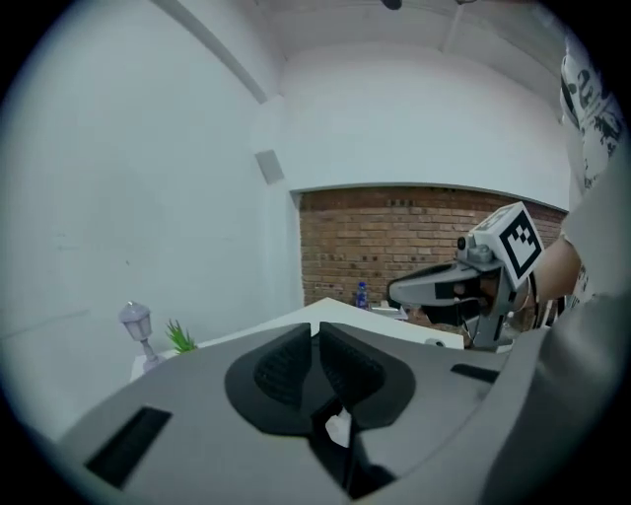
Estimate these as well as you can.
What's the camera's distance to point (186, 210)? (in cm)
53.5 cm

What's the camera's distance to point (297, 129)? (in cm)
106.3 cm

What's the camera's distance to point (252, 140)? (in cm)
89.8 cm

